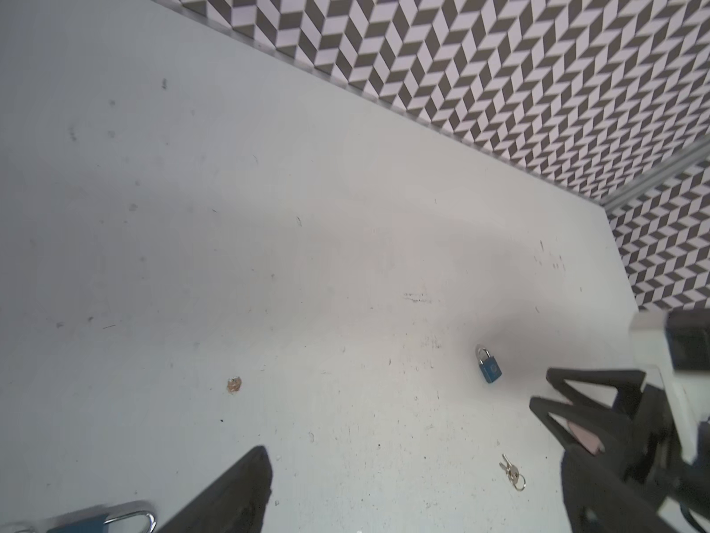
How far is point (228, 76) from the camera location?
38.3 centimetres

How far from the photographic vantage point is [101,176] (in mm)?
294

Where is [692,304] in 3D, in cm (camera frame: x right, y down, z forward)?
(72.6, 7.1, 51.4)

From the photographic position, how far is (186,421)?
241mm

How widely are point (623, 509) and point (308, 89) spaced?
0.467 meters

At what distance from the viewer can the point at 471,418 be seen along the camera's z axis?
319 millimetres

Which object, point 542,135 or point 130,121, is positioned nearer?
point 130,121

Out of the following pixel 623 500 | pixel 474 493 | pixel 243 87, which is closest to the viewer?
pixel 623 500

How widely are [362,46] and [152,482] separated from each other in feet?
1.615

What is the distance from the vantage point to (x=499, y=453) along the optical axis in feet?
1.026

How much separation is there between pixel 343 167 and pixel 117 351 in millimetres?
277

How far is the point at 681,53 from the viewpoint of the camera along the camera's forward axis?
0.398 meters

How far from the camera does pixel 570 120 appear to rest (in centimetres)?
50.7

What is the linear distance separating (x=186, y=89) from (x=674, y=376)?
1.589 ft

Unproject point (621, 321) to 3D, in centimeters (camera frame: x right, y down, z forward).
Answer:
(53.7, 10.0, 50.9)

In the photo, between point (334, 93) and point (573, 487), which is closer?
point (573, 487)

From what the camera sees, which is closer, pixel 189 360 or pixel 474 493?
pixel 189 360

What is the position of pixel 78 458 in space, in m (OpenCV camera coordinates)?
(-0.172, 0.115, 0.218)

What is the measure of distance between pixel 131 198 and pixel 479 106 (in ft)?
1.602

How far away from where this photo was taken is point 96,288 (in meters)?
0.260

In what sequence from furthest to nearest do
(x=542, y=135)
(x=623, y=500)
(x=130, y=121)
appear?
(x=542, y=135) > (x=130, y=121) > (x=623, y=500)

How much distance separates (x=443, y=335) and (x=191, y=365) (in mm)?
252

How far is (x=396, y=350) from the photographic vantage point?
32.0 centimetres
